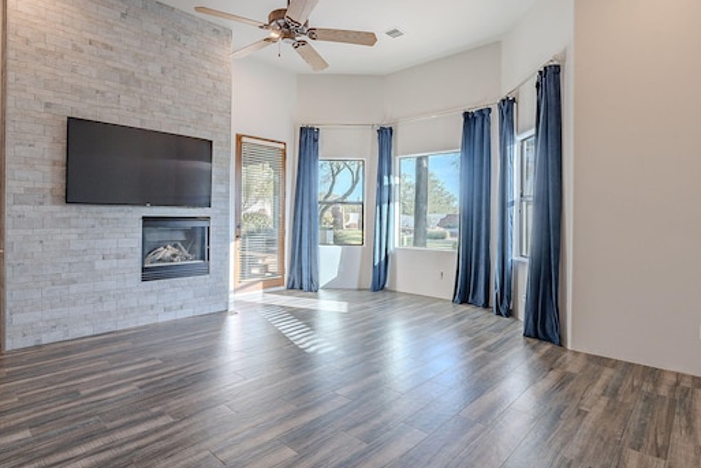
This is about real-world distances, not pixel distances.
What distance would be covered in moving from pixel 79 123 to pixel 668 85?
17.4 feet

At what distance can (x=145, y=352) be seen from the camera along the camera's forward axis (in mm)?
3651

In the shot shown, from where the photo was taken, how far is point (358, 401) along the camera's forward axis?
2.72 metres

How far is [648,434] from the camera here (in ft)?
7.58

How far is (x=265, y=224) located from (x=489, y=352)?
3.88m

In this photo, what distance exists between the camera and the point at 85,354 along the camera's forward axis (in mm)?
3616

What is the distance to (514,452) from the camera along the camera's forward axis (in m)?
2.14

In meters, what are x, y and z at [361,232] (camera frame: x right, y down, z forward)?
(0.20, -0.03, 6.63)

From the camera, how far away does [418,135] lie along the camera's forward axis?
607 centimetres

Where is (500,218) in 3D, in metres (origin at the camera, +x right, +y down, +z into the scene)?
(1.97, -0.20, 5.11)

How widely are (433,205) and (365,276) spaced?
1640mm

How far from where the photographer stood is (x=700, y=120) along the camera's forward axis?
301 centimetres

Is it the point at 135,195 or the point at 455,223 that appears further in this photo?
the point at 455,223

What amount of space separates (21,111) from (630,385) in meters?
5.57

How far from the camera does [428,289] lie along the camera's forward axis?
6094 mm

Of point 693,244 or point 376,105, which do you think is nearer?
point 693,244

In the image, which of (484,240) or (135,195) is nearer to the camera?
(135,195)

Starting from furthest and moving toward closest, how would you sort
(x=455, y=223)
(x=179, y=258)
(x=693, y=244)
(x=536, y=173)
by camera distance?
1. (x=455, y=223)
2. (x=179, y=258)
3. (x=536, y=173)
4. (x=693, y=244)

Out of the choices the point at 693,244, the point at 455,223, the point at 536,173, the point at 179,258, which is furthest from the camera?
the point at 455,223

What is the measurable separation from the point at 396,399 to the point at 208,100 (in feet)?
13.3

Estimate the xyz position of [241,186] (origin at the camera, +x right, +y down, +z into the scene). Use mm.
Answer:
(-1610, -721, 5908)

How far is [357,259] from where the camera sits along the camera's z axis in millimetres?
6635

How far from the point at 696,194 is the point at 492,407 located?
237cm
